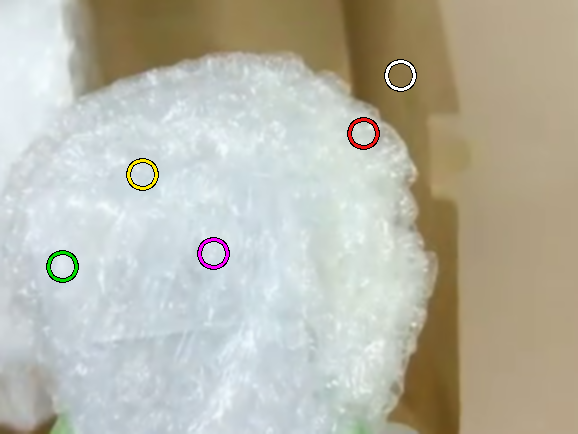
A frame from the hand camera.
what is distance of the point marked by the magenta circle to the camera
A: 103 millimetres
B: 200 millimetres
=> A
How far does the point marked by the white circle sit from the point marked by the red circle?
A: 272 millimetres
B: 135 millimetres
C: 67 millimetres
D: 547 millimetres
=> B
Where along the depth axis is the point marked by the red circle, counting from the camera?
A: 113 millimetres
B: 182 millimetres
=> A
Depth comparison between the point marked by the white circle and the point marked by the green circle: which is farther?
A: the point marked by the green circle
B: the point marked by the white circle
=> B
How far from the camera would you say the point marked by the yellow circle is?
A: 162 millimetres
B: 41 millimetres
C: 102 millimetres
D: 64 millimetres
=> C
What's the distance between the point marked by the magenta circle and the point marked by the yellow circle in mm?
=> 17 millimetres
